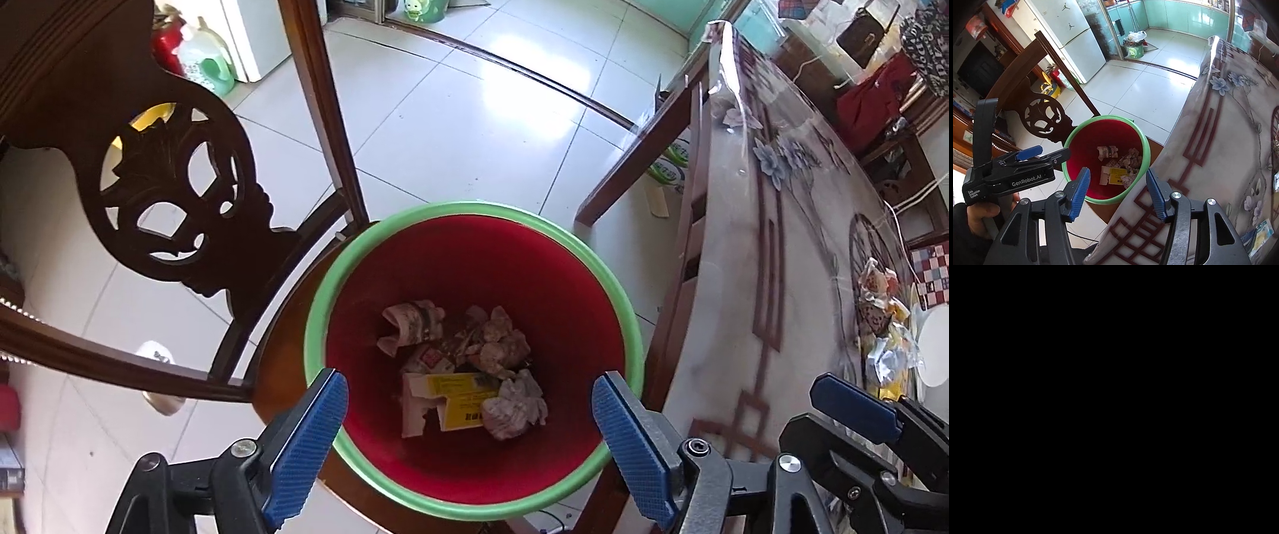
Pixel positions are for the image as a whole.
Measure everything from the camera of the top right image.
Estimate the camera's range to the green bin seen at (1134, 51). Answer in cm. 134.6
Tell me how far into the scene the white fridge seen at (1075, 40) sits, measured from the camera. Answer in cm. 102.8
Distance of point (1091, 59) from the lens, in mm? 1343
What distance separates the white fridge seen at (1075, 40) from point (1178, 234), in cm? 156.5
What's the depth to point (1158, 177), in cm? 19.1
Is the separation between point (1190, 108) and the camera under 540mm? Yes.
